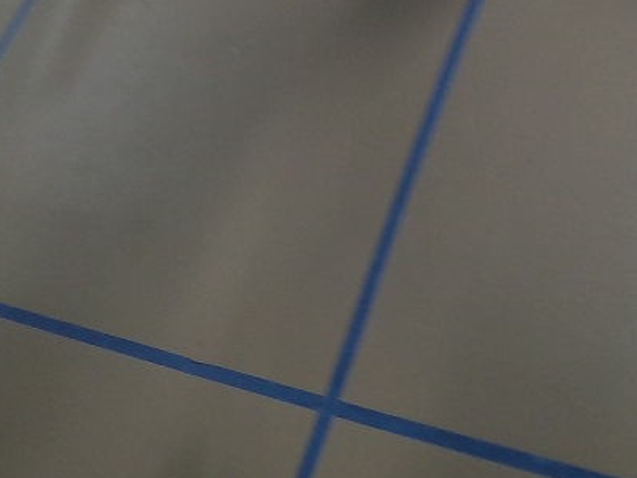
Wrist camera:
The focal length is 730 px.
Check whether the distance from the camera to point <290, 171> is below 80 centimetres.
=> yep
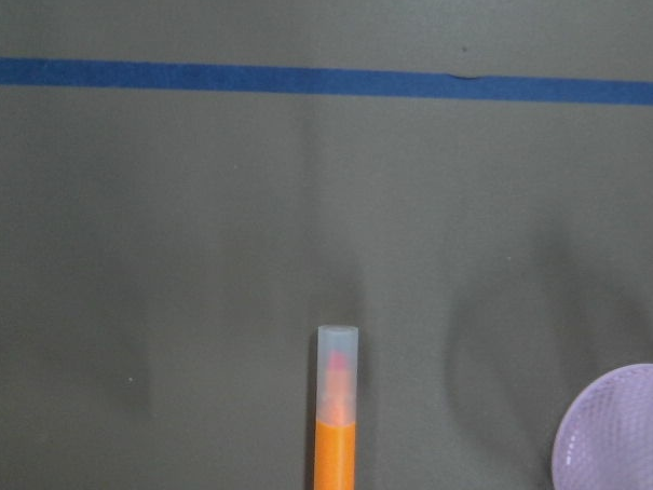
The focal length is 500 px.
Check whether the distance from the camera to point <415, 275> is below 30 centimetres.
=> yep
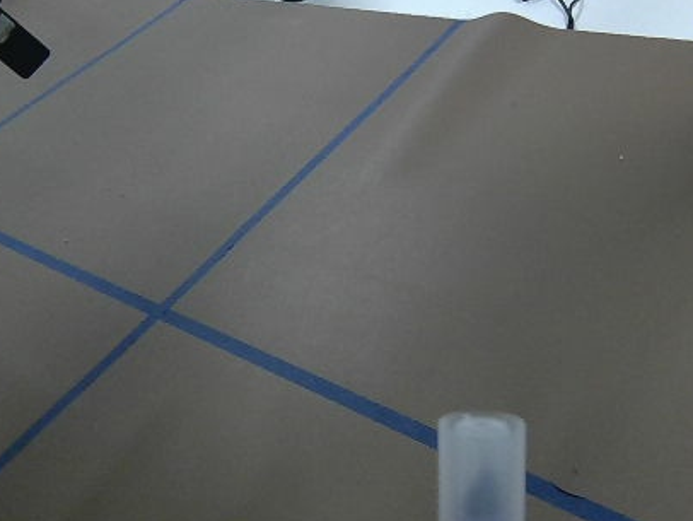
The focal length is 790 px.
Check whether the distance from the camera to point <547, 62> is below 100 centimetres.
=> yep
